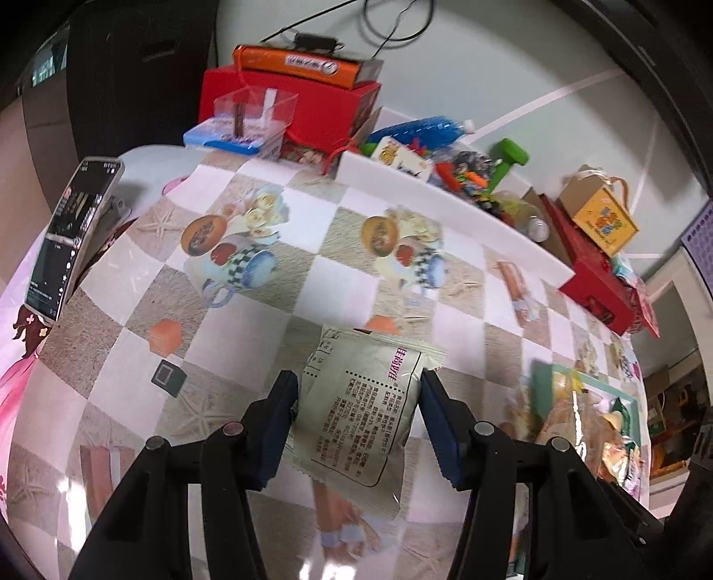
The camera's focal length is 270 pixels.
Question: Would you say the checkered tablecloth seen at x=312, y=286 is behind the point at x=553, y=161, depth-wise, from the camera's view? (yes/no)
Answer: No

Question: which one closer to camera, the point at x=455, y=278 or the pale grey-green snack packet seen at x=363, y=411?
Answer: pale grey-green snack packet seen at x=363, y=411

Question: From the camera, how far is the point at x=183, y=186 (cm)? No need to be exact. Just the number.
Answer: 24

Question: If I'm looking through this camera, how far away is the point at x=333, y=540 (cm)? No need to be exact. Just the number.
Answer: 13

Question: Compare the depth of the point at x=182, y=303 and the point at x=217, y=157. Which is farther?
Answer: point at x=217, y=157

